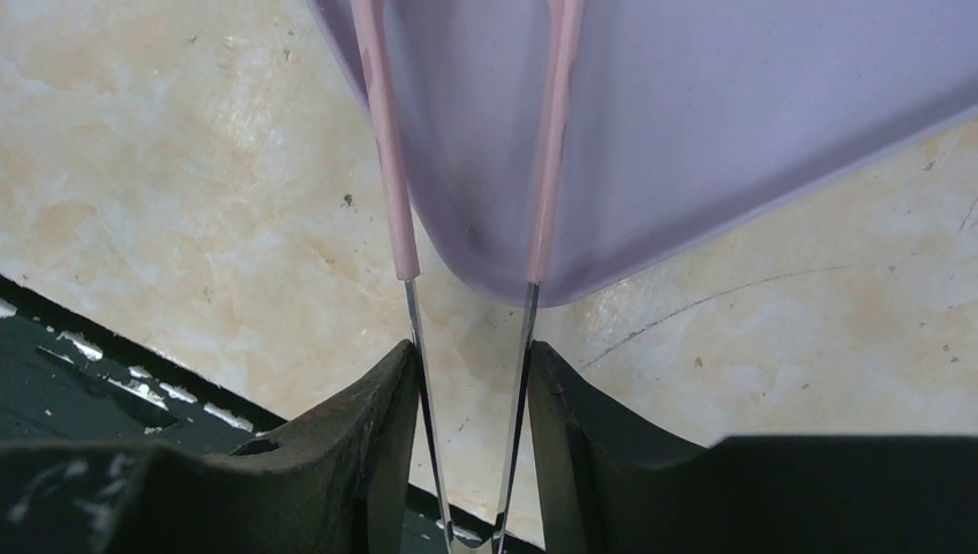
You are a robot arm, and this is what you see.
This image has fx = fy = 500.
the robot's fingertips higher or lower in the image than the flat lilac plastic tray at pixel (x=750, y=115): lower
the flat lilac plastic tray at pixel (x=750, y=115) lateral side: right
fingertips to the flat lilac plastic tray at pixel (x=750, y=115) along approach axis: 5.9 cm
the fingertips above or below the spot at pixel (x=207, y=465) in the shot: above
